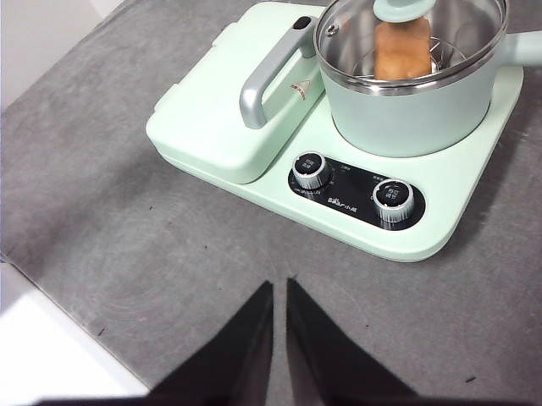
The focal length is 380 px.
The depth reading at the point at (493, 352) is 31 centimeters.
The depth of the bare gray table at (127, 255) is 47 centimeters.
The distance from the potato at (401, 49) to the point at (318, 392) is 32 centimeters.
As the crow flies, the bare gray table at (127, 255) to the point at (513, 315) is 41 centimeters.
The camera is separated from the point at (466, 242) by 36 centimeters.
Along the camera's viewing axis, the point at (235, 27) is 52 centimeters out.
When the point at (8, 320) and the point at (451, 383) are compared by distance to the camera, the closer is the point at (451, 383).
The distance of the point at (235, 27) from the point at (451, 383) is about 48 centimeters.
